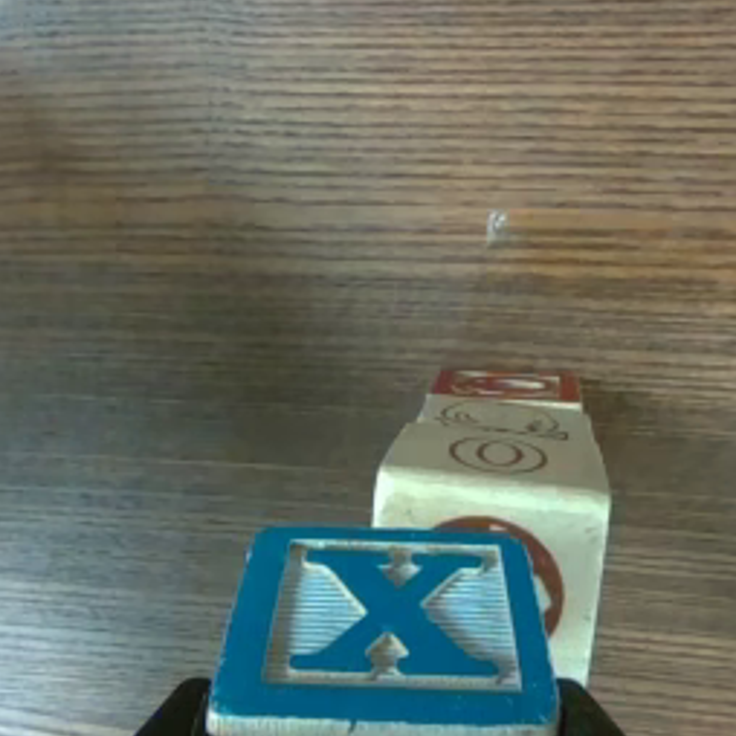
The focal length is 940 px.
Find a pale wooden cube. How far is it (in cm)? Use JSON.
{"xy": [383, 682], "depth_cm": 8.1}
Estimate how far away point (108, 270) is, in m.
0.220
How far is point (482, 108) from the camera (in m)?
0.199
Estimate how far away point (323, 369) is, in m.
0.216
